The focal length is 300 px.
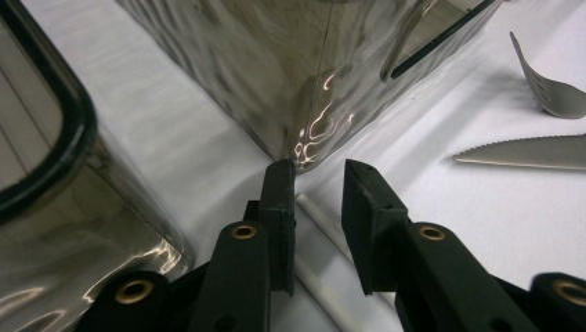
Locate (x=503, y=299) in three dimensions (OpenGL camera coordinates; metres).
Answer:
(0.035, -0.022, -0.050)

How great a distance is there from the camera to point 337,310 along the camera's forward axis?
10.2 centimetres

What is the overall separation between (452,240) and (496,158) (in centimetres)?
8.8

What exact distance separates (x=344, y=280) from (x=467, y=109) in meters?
0.10

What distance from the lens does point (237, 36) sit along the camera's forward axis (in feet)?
0.26

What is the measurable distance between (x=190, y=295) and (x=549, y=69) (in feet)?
0.67

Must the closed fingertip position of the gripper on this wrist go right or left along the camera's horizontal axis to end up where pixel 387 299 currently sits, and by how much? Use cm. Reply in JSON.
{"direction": "right", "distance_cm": 2.3}

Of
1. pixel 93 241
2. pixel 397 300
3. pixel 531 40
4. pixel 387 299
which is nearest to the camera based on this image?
pixel 93 241

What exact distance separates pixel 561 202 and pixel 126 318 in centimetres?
16.2

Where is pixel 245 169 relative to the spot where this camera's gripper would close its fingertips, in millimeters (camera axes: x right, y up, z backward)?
(-29, 6, -8)

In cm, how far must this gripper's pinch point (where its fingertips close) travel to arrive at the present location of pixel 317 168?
1.3

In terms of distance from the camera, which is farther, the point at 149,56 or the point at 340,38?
the point at 149,56

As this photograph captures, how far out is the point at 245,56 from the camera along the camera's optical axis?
84 millimetres

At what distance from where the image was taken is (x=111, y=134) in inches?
4.80

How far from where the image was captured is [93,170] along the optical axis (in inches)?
1.55

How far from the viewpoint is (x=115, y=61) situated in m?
0.14

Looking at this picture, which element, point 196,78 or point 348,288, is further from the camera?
point 196,78

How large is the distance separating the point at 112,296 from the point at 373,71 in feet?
0.27

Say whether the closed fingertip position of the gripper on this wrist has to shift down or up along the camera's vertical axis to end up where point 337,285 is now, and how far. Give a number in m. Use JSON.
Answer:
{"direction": "down", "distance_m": 0.035}

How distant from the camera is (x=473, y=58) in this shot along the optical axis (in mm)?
159

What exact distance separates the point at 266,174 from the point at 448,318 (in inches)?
2.28

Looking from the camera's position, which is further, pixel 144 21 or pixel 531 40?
pixel 531 40

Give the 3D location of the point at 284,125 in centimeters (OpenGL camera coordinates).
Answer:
(-0.3, 1.3, -9.3)

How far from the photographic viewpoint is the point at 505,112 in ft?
0.48

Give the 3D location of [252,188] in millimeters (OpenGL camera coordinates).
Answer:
(-16, -9, -118)

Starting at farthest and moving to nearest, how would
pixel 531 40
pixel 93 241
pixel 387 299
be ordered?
pixel 531 40, pixel 387 299, pixel 93 241

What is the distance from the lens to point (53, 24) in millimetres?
145
